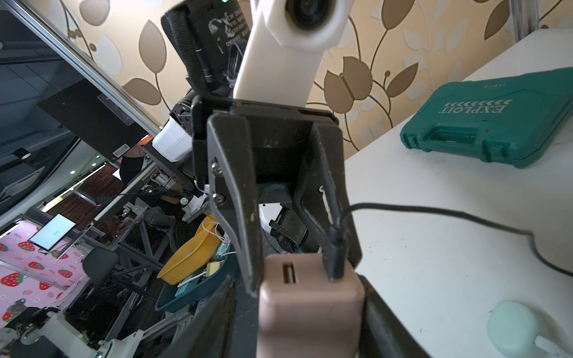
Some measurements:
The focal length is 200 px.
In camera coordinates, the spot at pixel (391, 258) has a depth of 38.2 cm.
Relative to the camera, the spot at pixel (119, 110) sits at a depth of 71.7 cm.
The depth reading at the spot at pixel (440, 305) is 29.3 cm.
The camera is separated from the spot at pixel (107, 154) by 71.3 cm.
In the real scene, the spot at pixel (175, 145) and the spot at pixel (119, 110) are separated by 65.0 cm, point to point.
